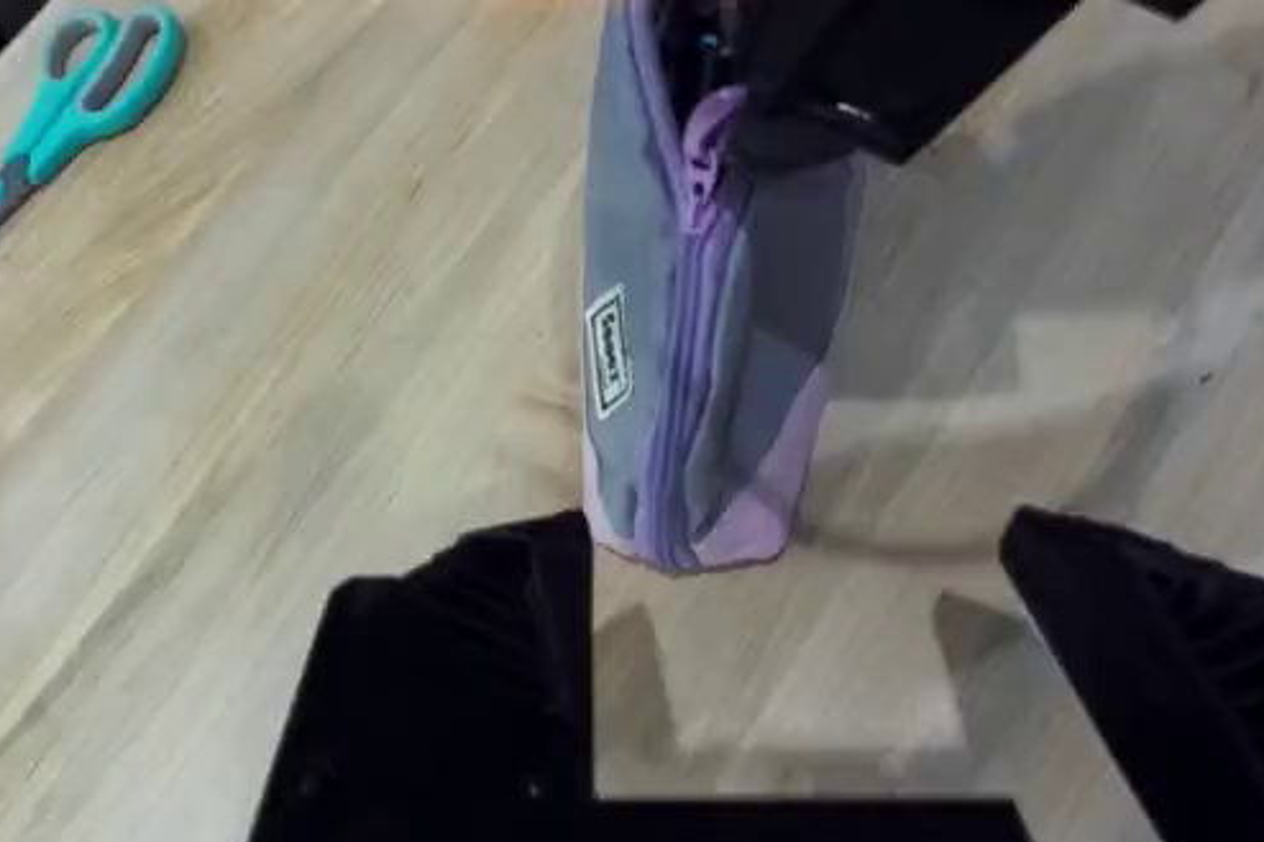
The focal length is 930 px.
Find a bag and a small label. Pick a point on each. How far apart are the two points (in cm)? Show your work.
Bag: pixel (715, 239), depth ≈ 25.3 cm
Small label: pixel (607, 321), depth ≈ 29.6 cm
Difference in the image plane ≈ 3.2 cm
Depth difference = 29.6 - 25.3 = 4.3 cm
Straight-line distance = sqrt(difference in the image plane^2 + depth difference^2) = sqrt(3.2^2 + 4.3^2) = 5.4 cm
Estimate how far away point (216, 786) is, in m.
0.33
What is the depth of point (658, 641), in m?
0.32
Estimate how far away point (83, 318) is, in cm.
41.4
